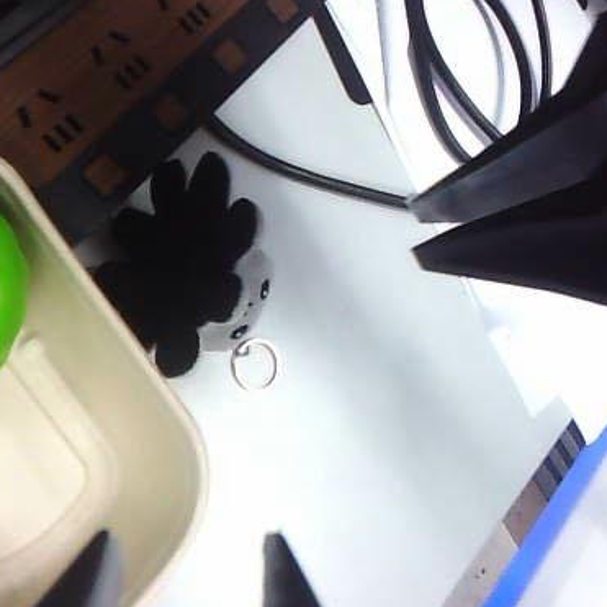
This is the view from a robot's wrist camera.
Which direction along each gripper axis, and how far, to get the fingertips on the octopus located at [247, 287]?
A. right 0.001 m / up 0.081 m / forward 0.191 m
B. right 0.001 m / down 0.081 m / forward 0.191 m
B
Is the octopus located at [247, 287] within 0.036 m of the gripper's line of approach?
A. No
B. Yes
A
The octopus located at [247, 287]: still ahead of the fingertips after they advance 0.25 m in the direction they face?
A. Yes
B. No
B
